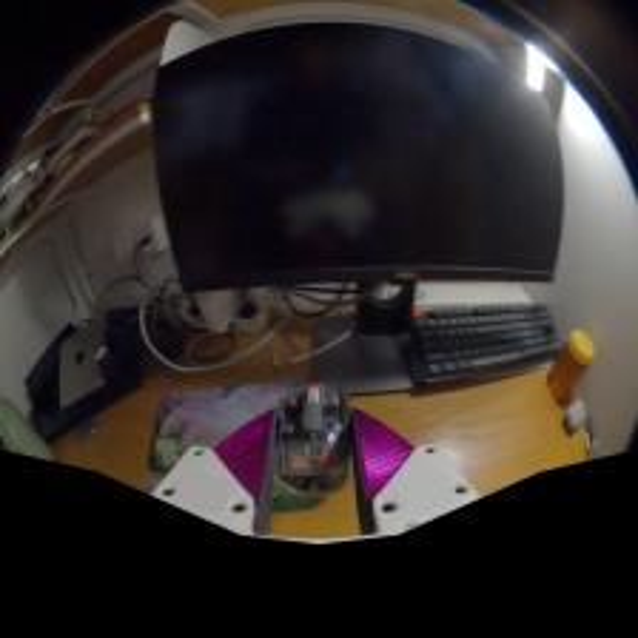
### Guess how far the spot at pixel (497, 226) is from the lens. [centimetres]
23.2 cm

### Verify: the spot at pixel (260, 360) has smaller depth from the camera than the spot at pixel (289, 508).
No

### At what distance from the camera does the spot at pixel (158, 140) appear in centimetres?
17.8 cm

### At what distance from the camera does the spot at pixel (499, 186) appear in centimetres?
20.4 cm

### Could you estimate how far the spot at pixel (223, 320) is from the camera in centimetres?
45.6 cm

